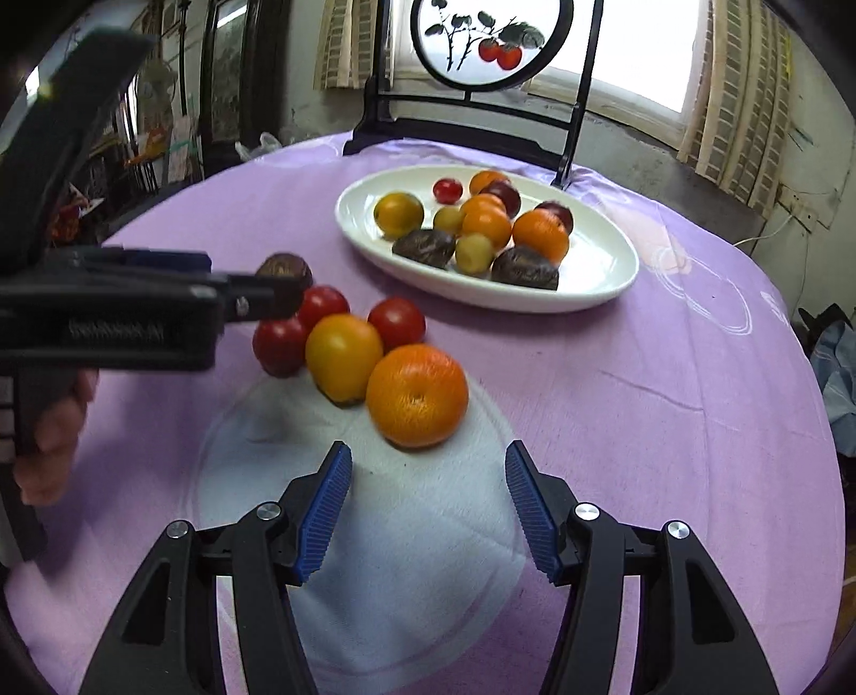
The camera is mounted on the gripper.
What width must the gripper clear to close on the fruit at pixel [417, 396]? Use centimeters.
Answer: 4.2 cm
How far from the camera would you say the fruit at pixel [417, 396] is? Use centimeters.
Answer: 12.9 cm
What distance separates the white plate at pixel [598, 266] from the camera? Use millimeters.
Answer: 247 mm
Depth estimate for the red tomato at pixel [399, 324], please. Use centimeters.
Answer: 16.5 cm
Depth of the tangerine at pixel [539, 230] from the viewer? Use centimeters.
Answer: 21.4 cm
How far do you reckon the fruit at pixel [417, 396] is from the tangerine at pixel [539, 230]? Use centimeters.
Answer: 16.1 cm
